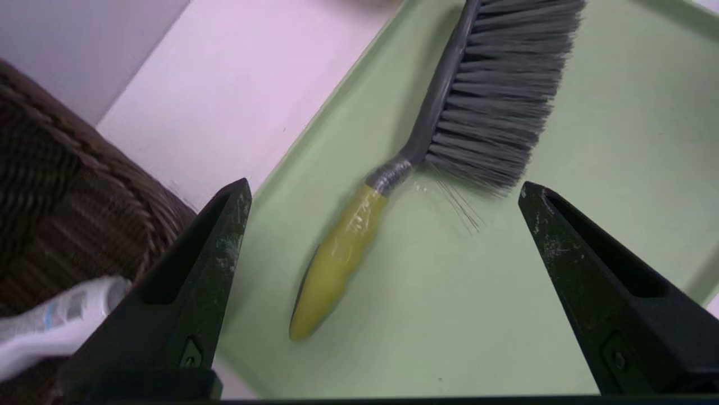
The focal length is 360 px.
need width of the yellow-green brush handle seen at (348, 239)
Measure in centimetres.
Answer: 2.7 centimetres.
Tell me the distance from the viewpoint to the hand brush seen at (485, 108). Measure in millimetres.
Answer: 215 millimetres.
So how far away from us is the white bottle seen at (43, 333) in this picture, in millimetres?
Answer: 234 millimetres.
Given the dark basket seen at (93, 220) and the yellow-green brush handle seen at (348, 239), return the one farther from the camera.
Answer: The dark basket.
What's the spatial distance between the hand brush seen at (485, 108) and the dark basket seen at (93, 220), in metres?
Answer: 0.308 metres.
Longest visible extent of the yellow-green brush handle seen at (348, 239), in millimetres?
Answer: 113 millimetres.
